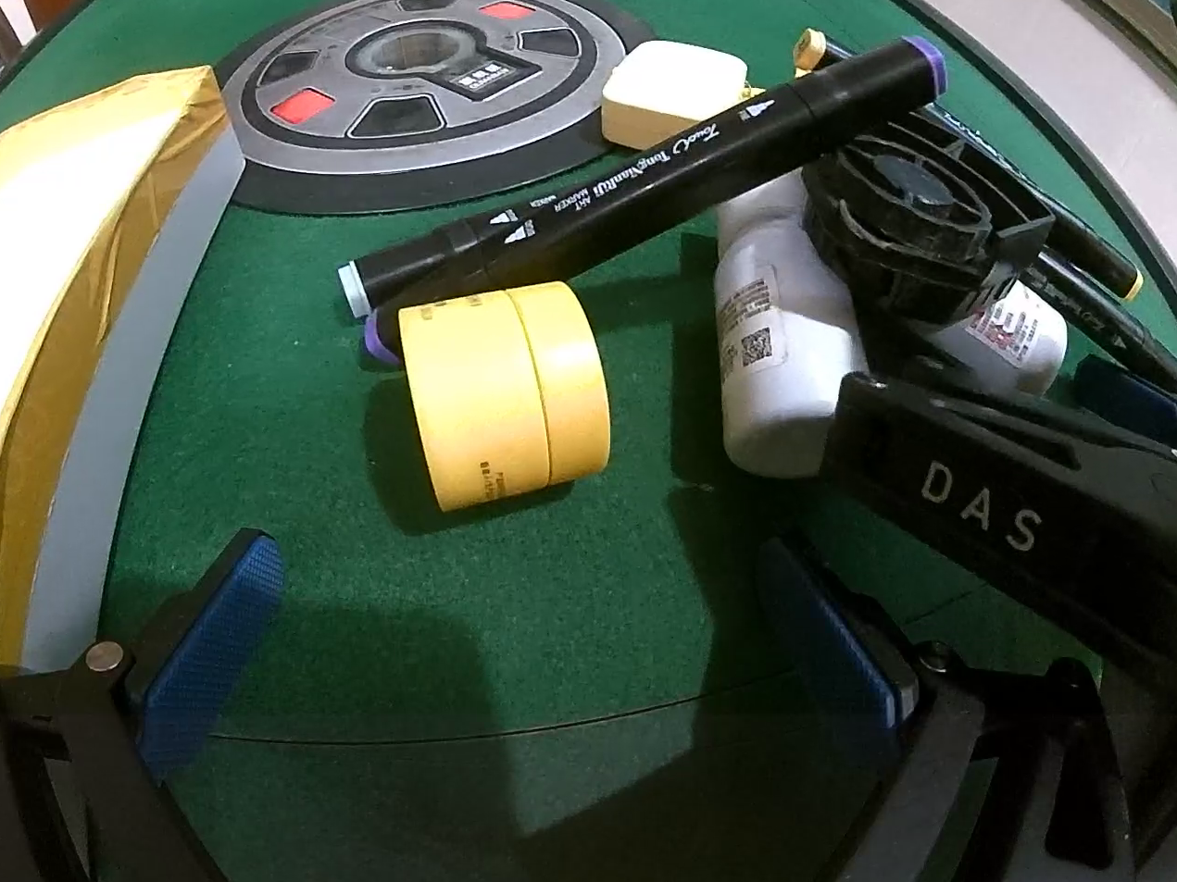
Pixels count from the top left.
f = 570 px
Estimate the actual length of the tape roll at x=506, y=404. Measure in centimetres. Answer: End to end, the tape roll at x=506, y=404 spans about 3.5 cm.
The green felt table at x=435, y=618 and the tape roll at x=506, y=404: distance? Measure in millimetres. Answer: In the real scene, the green felt table at x=435, y=618 and the tape roll at x=506, y=404 are separated by 49 mm, point to point.
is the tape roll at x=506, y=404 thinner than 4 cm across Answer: yes
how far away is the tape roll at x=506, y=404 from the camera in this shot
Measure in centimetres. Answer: The distance between the lens and the tape roll at x=506, y=404 is 9.0 cm.
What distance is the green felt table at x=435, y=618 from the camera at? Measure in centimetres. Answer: The camera is separated from the green felt table at x=435, y=618 by 10.5 cm.
